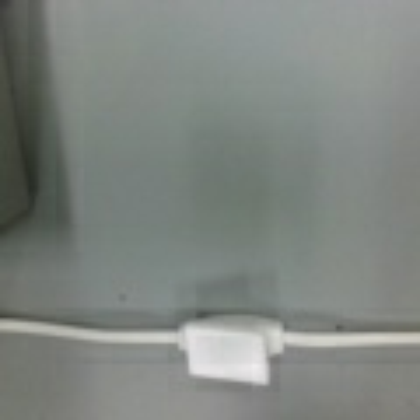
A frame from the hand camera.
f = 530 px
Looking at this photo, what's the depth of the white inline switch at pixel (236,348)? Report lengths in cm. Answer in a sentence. From the lens, the white inline switch at pixel (236,348) is about 28.0 centimetres away.
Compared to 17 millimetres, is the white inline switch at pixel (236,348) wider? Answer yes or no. Yes
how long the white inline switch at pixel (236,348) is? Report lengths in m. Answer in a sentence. A ruler laid along the white inline switch at pixel (236,348) would read about 0.051 metres.
